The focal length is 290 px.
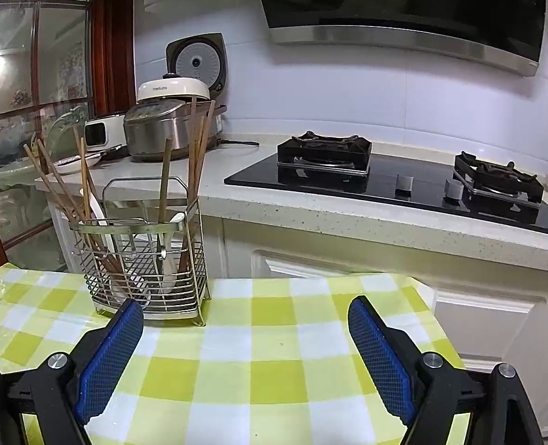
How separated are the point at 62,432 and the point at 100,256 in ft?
0.976

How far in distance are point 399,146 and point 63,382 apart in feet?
3.279

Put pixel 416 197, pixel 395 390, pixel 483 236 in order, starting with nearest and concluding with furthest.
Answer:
pixel 395 390 → pixel 483 236 → pixel 416 197

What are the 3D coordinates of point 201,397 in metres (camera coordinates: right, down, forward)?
(-0.068, 0.174, 0.239)

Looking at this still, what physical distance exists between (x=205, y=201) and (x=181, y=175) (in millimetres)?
193

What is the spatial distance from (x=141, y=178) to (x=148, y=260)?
419 mm

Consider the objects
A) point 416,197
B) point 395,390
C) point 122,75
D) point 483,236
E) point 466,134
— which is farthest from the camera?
point 122,75

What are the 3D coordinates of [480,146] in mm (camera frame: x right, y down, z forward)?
(721, -260, 776)

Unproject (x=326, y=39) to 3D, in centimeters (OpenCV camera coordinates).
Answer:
(18.0, -57.8, 76.8)

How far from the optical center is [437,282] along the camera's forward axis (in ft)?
1.411

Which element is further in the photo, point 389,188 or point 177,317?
point 389,188

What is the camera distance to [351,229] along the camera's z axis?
1.401ft

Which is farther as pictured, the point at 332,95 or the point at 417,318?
the point at 332,95

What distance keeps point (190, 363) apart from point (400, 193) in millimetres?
442

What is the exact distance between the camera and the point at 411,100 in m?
0.814

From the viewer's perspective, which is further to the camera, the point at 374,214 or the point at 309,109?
the point at 309,109

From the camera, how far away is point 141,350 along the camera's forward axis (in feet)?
0.944

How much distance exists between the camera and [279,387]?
257 millimetres

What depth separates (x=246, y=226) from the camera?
1.710 ft

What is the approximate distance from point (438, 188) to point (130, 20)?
56.59 inches

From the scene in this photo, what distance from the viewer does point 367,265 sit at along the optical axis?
464 mm

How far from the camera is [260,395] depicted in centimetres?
24.6

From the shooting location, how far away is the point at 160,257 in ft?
0.934
